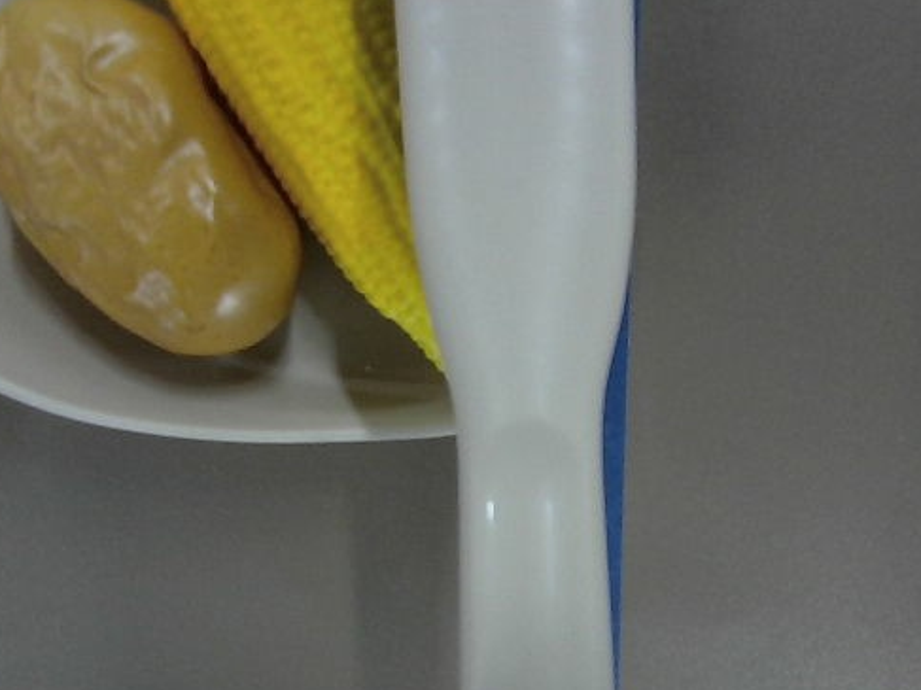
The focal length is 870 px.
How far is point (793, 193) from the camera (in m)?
0.227
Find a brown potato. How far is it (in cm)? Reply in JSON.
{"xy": [118, 165], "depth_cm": 19.0}
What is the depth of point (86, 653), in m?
0.271
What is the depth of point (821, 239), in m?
0.228
